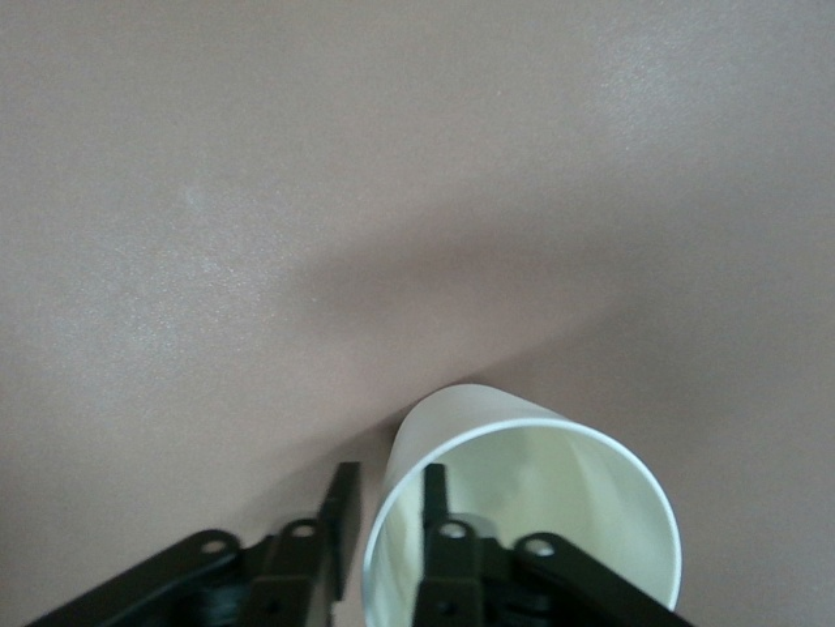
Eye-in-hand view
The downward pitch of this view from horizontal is 84 deg.
